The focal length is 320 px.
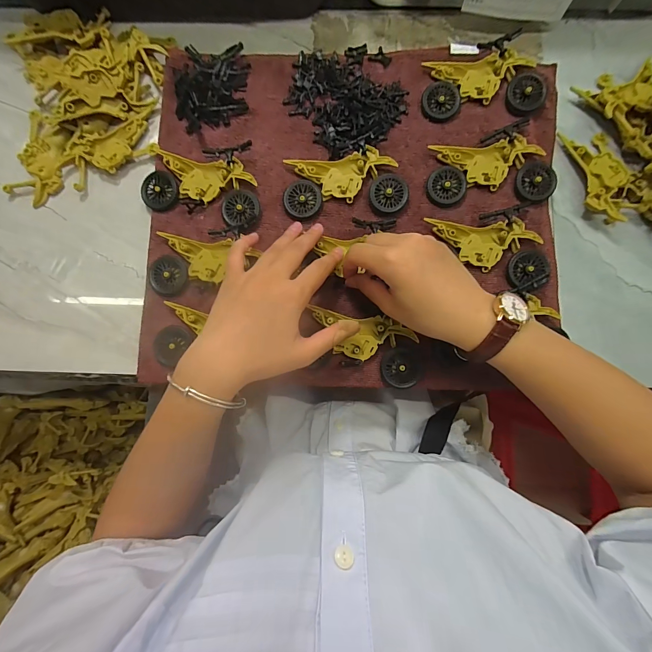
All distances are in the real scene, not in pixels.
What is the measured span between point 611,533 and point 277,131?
420mm

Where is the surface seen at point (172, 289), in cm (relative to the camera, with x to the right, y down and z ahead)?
(-14.8, -3.5, 31.2)

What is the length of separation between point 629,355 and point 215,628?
1.298 feet

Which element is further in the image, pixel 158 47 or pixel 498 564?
pixel 158 47

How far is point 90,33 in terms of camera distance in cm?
32.5

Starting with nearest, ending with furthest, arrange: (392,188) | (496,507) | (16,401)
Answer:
1. (496,507)
2. (392,188)
3. (16,401)

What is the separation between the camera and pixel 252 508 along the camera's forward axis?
20.6 cm

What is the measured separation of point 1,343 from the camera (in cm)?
31.5

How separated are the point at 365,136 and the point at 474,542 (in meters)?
0.333

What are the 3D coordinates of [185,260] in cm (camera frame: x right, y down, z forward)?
(-13.5, -6.3, 31.2)

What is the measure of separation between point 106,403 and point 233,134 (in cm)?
43.7

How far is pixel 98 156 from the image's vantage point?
323mm

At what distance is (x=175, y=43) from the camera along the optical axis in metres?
0.338

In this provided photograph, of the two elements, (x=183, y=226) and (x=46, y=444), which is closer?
(x=183, y=226)

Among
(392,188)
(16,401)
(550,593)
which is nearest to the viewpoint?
(550,593)

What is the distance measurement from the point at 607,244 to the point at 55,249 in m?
0.549

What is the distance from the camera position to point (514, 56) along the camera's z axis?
0.319 meters

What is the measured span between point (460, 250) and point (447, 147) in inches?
4.09

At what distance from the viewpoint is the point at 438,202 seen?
1.037 feet

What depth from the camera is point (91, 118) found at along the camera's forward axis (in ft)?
1.072

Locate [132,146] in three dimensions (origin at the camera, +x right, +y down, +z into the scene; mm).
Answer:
(-196, -182, 328)

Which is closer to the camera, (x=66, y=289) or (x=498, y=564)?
(x=498, y=564)

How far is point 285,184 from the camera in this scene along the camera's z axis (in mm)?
325
